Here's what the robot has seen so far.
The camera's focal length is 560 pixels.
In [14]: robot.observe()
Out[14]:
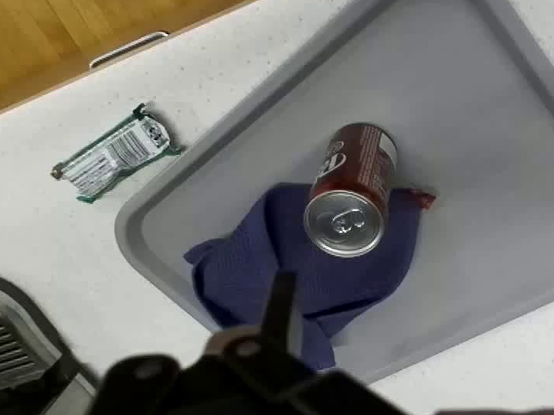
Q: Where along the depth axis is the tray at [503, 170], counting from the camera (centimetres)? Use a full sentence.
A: The distance between the lens and the tray at [503, 170] is 45.0 centimetres.
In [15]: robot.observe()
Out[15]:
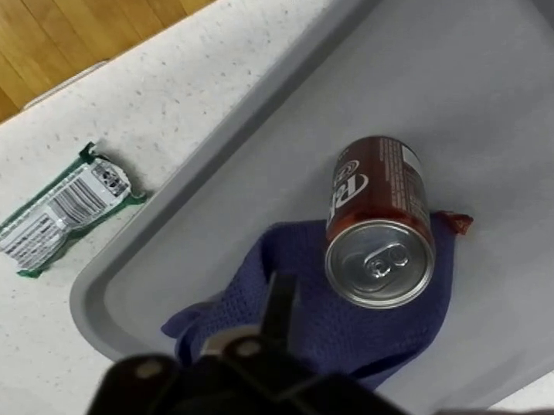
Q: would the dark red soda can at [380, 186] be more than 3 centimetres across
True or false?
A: true
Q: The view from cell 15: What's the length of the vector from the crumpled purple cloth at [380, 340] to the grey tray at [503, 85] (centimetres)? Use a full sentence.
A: distance from the crumpled purple cloth at [380, 340] to the grey tray at [503, 85] is roughly 18.3 centimetres
